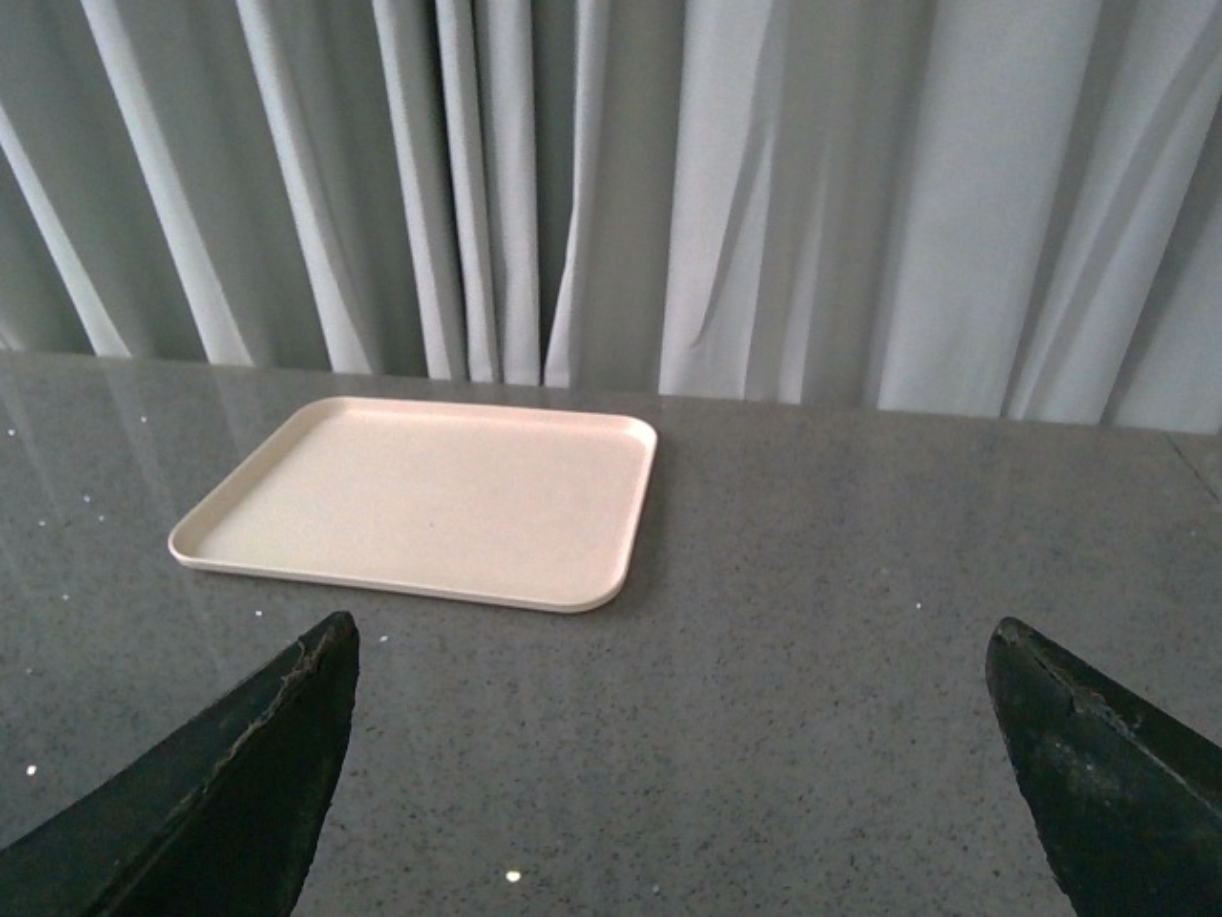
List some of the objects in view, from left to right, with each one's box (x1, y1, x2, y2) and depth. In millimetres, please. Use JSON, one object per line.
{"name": "gray curtain", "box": [0, 0, 1222, 432], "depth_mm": 530}
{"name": "beige plastic tray", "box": [168, 397, 657, 613], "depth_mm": 544}

